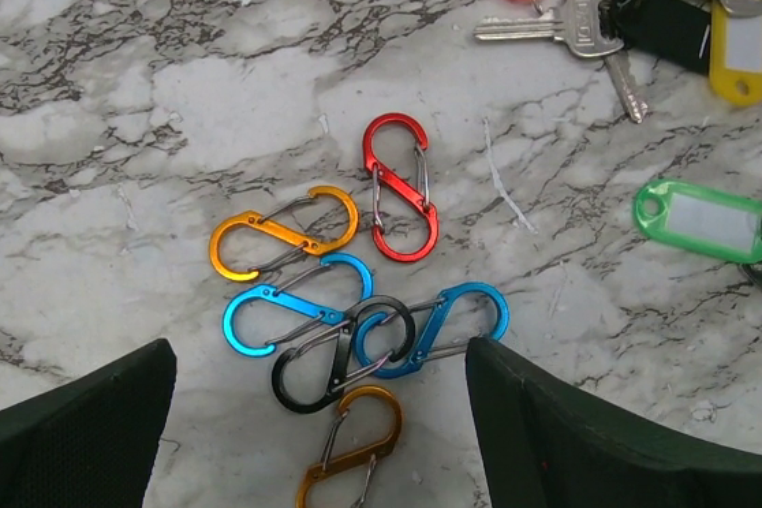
> Estimate the physical length of the red clip seen at <383, 175> from the picture. Report lengths in inches. Leave out the unit.
2.0
> Say how far the green-tagged key seen at <731, 228> is from the red clip seen at <383, 175>. Report lengths in inches. Leave out the unit.
4.7
> distance camera the red clip seen at <383, 175>
Report lengths in inches. Leave out the unit.
7.1
